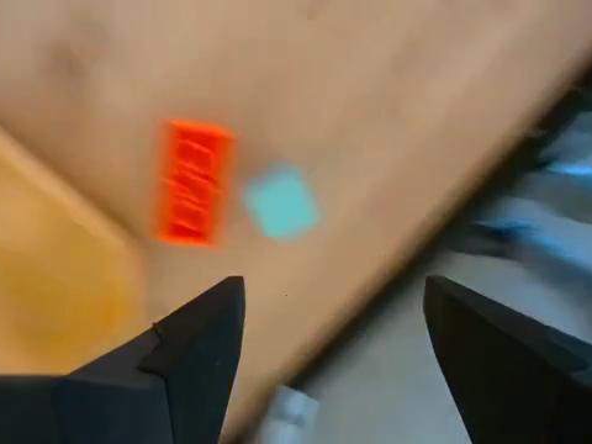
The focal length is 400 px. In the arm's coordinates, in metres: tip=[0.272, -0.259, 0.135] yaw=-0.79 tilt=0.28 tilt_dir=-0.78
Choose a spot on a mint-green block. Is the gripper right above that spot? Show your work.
Mint-green block: pixel (281, 202)
Spot straight below the gripper: (252, 193)
Offset right in the picture ≈ 0.015 m
Offset up in the picture ≈ -0.005 m
Picture right, in the arm's axes = (cos(yaw), sin(yaw)) = (cos(-0.79), sin(-0.79)) = (0.704, -0.710)
Picture up, in the arm's axes = (-sin(yaw), cos(yaw)) = (0.710, 0.704)
Move = offset right × picture right + offset up × picture up = 0.015 × (0.704, -0.710) + (-0.005) × (0.710, 0.704) = (0.007, -0.014) m
Target = tip + move = (0.272, -0.259) + (0.007, -0.014) = (0.279, -0.273) m
Distance to move = √(0.007² + (-0.014)²) = 0.016 m
Lined up (within 0.02 m)? 0.016 < 0.02, so yes
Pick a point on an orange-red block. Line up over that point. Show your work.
Orange-red block: pixel (193, 181)
Spot straight below the gripper: (252, 193)
Offset right in the picture ≈ -0.030 m
Offset up in the picture ≈ 0.007 m
Picture right, in the arm's axes = (cos(yaw), sin(yaw)) = (cos(-0.79), sin(-0.79)) = (0.704, -0.710)
Picture up, in the arm's axes = (-sin(yaw), cos(yaw)) = (0.710, 0.704)
Move = offset right × picture right + offset up × picture up = -0.030 × (0.704, -0.710) + 0.007 × (0.710, 0.704) = (-0.016, 0.026) m
Target = tip + move = (0.272, -0.259) + (-0.016, 0.026) = (0.256, -0.233) m
Distance to move = √((-0.016)² + 0.026²) = 0.031 m
Lined up already (within 0.02 m)? 0.031 ≥ 0.02, so no
